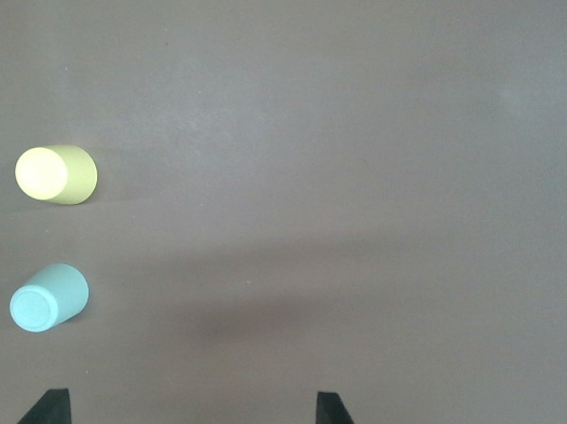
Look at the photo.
If this photo were rotated 180 degrees, which side would the mint cup seen at (53, 296) be on, left or right?
Answer:
right
If paint floods the photo upward from the bottom, does the yellow cup seen at (53, 173) stay clear of it longer than the mint cup seen at (53, 296)?
Answer:
yes
